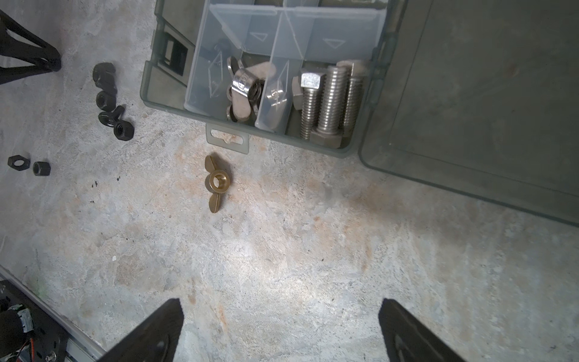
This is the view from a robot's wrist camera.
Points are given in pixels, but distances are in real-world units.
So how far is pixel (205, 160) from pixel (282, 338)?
0.191 m
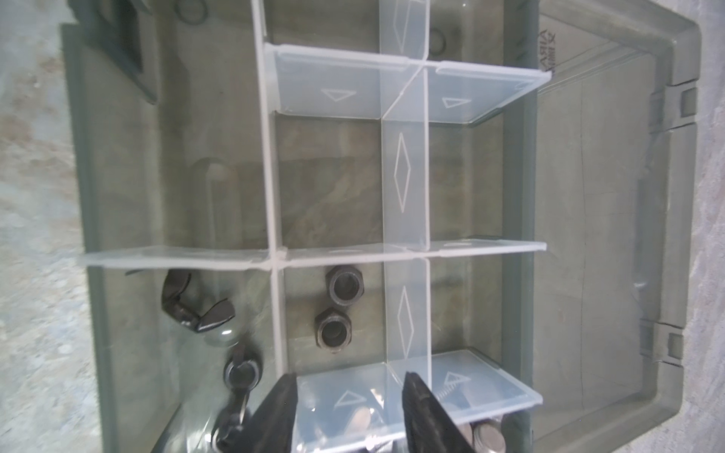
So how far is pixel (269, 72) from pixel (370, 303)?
0.126 m
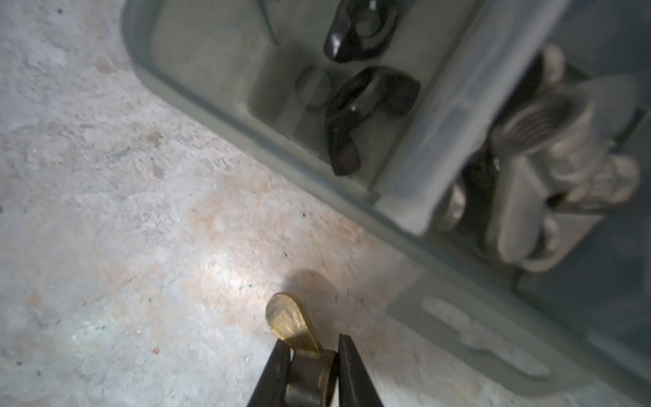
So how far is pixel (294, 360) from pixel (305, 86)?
0.098 m
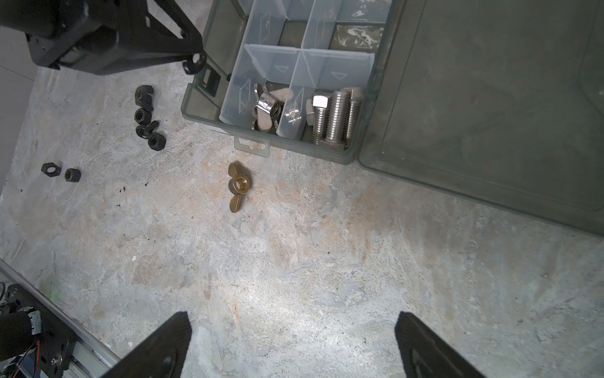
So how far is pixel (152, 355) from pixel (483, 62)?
0.303 m
